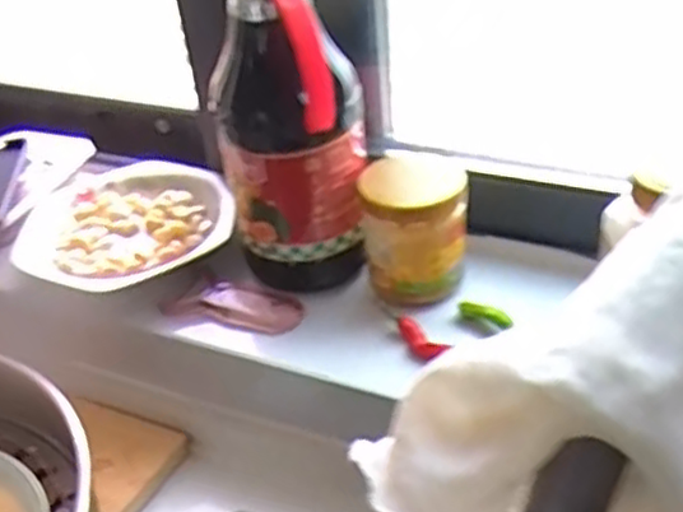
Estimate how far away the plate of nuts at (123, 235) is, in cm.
75.5
